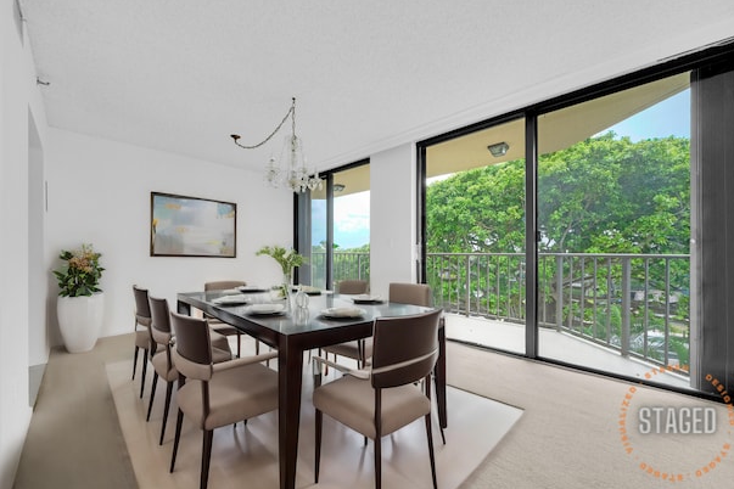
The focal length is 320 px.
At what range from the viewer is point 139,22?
2.02 meters

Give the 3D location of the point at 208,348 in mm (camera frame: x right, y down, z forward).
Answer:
(-685, 452, 1382)

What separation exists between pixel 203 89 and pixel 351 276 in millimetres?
3716

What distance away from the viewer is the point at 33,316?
298 centimetres

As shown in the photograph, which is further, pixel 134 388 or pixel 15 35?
pixel 134 388

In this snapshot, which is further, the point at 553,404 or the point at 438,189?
the point at 438,189

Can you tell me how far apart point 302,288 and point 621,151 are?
9.44 ft

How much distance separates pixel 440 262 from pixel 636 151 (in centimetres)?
288

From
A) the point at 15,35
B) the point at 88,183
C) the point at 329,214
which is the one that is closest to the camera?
the point at 15,35

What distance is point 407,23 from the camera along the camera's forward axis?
2014 mm

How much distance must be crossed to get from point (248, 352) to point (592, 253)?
367 cm

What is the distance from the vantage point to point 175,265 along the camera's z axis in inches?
181

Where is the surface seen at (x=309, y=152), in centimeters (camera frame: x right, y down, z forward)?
(-82, -133, 459)

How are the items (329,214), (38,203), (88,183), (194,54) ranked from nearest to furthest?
(194,54) < (38,203) < (88,183) < (329,214)

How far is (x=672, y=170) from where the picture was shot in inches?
95.9

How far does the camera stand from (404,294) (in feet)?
9.08

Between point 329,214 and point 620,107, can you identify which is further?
point 329,214

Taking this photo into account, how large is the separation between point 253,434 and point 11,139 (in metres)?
2.00

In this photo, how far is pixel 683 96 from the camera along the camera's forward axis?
2.41 meters

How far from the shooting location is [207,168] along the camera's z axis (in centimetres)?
496

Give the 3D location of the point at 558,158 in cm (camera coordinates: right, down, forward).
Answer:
(182, -82, 300)

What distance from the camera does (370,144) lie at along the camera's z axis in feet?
13.9

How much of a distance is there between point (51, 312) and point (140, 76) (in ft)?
9.66
